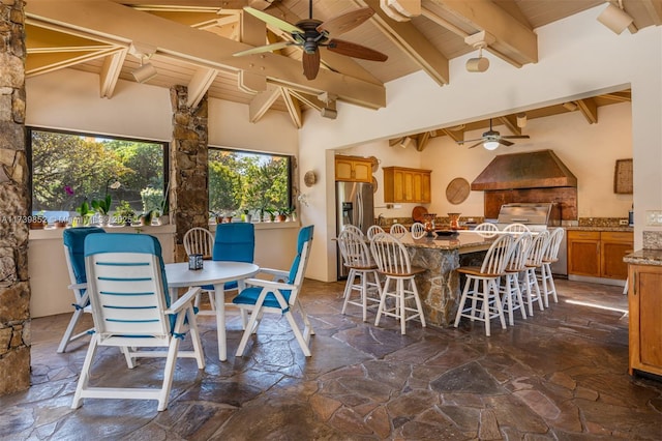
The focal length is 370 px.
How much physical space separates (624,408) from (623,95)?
527 centimetres

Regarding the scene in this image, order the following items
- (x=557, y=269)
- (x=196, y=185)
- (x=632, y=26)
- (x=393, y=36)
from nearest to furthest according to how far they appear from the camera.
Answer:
(x=632, y=26), (x=393, y=36), (x=196, y=185), (x=557, y=269)

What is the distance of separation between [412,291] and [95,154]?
437 centimetres

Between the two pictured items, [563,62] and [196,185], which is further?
[196,185]

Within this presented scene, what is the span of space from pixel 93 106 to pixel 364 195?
14.1 ft

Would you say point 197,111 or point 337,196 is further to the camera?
point 337,196

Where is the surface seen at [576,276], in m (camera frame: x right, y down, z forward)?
(4.06, 0.93, 6.05)

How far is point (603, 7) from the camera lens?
3264 millimetres

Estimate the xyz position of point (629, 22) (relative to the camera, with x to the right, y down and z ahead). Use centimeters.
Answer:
(224, -149, 275)

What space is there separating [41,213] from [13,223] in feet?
7.41

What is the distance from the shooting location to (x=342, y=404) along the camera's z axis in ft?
7.57

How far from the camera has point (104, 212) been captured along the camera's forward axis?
184 inches

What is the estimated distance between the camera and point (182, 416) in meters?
2.18

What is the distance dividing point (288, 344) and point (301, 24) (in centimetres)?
265

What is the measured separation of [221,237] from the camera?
159 inches

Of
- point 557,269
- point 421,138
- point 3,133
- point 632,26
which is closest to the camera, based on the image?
point 3,133

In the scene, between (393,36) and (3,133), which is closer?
(3,133)

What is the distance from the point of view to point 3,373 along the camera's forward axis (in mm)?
2463

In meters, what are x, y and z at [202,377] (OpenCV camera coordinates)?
(-0.94, 1.15, 2.69)

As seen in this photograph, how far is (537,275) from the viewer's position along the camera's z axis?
229 inches

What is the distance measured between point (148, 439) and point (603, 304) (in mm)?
5056

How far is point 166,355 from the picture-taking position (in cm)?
248

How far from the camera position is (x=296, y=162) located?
6.72m
